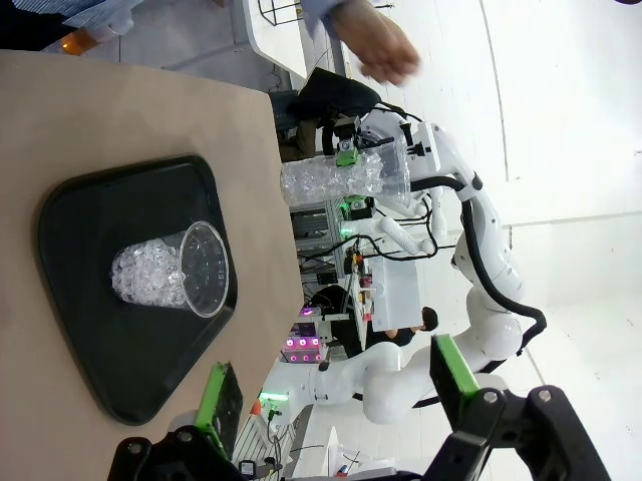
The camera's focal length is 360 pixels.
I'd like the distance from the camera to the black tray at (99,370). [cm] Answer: 30.3 cm
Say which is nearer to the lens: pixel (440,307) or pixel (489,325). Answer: pixel (489,325)
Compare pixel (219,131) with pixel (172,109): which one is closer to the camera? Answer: pixel (172,109)
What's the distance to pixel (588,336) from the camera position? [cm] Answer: 331.6 cm
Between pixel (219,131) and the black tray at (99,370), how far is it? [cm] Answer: 44.4 cm
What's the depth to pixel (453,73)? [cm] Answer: 352.7 cm
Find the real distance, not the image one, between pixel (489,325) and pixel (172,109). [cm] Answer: 74.5 cm
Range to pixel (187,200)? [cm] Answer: 48.5 cm
